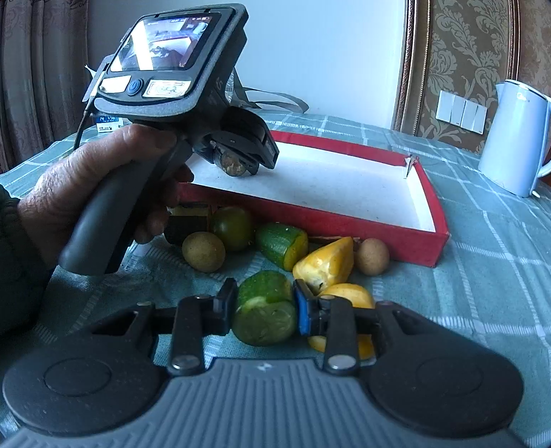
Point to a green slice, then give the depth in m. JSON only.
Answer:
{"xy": [264, 312], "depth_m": 0.110}

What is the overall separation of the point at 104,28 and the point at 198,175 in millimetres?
1113

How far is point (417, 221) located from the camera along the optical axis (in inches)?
10.11

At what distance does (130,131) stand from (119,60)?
0.058m

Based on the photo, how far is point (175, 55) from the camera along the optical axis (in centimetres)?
11.3

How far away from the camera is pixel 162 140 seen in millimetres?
127

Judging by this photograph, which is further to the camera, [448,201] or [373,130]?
[373,130]

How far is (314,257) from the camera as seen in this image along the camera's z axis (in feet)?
0.557

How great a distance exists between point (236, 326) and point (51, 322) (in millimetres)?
136

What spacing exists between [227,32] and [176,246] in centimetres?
15.7

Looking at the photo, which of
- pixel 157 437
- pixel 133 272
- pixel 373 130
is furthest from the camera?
pixel 373 130

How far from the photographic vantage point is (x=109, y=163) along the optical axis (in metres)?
0.115

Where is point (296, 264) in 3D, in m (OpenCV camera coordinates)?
(0.015, 0.028, 0.182)

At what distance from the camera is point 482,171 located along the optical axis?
450mm

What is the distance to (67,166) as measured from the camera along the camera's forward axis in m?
0.107

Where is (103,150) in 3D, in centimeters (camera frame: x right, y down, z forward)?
(-8.7, -3.7, 11.1)

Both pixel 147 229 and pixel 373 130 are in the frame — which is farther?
pixel 373 130

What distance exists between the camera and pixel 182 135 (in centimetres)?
14.5
